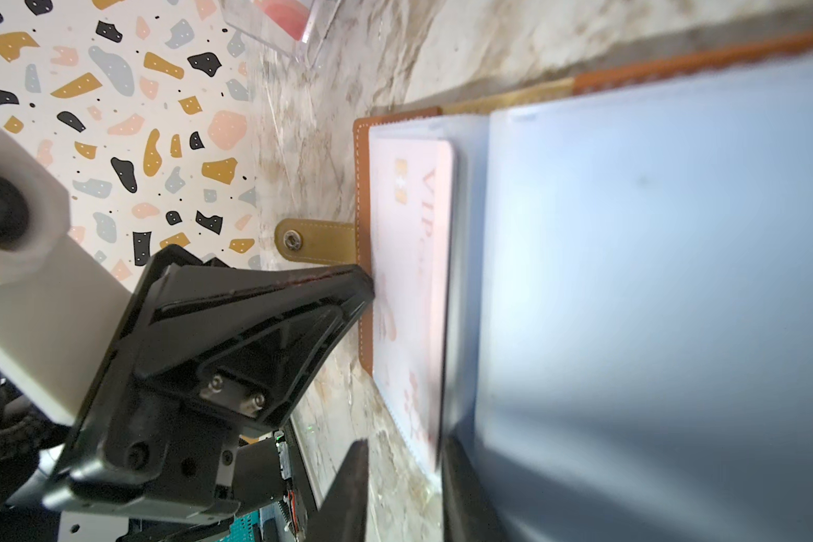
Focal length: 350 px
Euclidean distance to the pale pink VIP credit card located at column 410, row 167 from fingertips: 7.3 centimetres
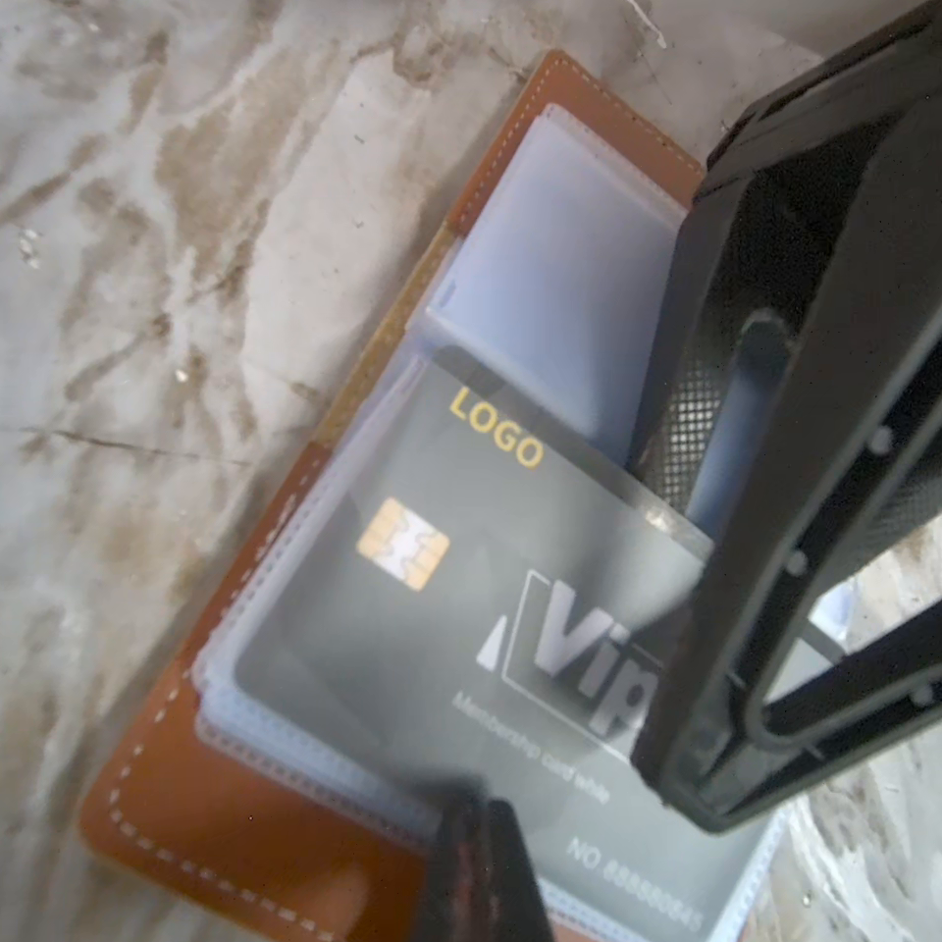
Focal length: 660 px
Euclidean distance to the grey Vip card located at column 445, row 647 from fingertips: 2.8 centimetres
